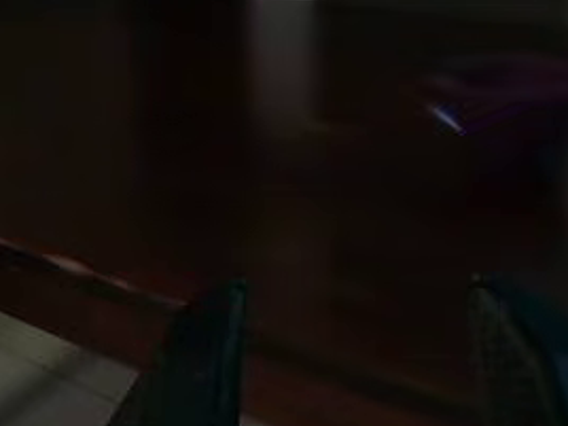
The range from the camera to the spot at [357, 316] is 0.40 m.
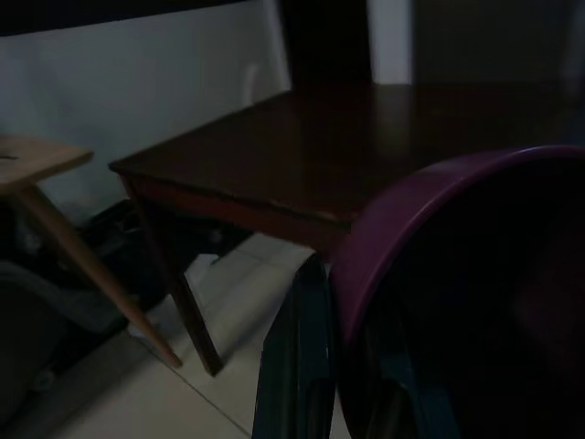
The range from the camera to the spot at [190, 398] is 0.99 m.
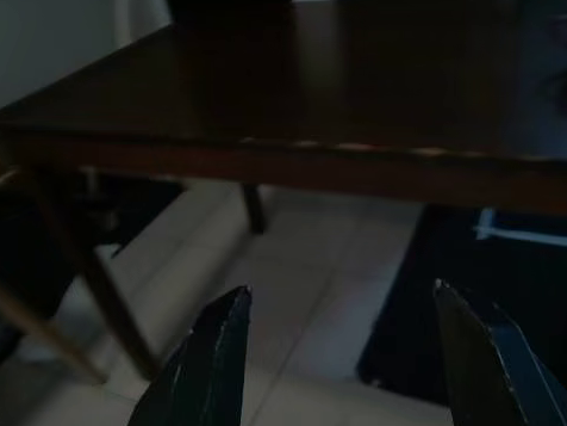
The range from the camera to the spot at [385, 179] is 0.51 m.
